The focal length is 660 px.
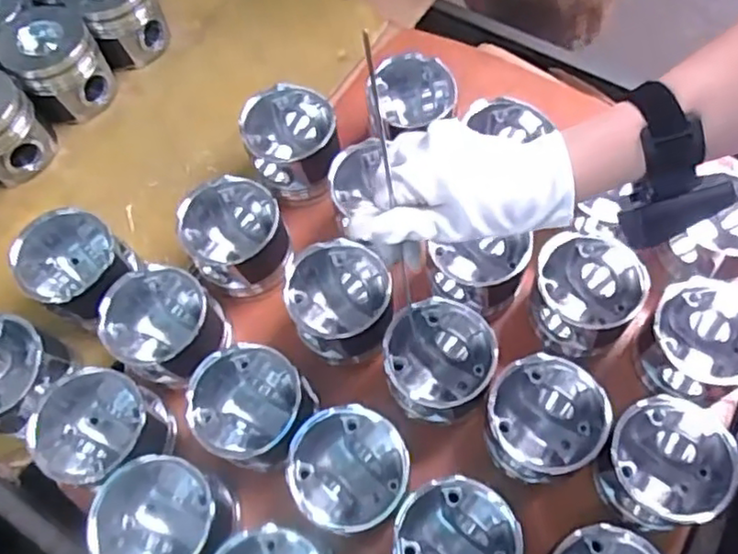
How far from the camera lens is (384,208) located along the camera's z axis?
16.17 inches

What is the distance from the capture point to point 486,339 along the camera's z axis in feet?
1.813

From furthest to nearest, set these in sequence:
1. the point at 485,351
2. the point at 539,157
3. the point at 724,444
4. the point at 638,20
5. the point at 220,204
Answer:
1. the point at 638,20
2. the point at 220,204
3. the point at 485,351
4. the point at 724,444
5. the point at 539,157

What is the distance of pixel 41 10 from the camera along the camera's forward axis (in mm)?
730

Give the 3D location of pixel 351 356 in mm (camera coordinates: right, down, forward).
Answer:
(-16, 72, 600)

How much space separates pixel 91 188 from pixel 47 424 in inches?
10.77

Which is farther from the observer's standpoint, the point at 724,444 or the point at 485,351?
the point at 485,351

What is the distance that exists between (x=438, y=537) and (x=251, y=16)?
65.4 centimetres

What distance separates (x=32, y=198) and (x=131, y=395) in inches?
12.22

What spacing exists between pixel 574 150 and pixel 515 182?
4.3 cm

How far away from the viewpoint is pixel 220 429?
0.538 metres

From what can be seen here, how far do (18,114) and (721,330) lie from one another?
0.719m

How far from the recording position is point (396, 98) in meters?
0.714

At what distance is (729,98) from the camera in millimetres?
375

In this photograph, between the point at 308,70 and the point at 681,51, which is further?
the point at 681,51

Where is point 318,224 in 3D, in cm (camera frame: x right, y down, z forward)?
(-5.3, -5.6, 71.1)

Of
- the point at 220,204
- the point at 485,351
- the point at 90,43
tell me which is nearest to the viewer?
the point at 485,351

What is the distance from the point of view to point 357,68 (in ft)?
2.473

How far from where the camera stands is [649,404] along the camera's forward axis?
51.2 cm

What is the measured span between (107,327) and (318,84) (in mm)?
390

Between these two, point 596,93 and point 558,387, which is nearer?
point 558,387

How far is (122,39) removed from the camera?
76.2 centimetres

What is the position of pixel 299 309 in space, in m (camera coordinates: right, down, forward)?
(-0.059, 0.028, 0.576)
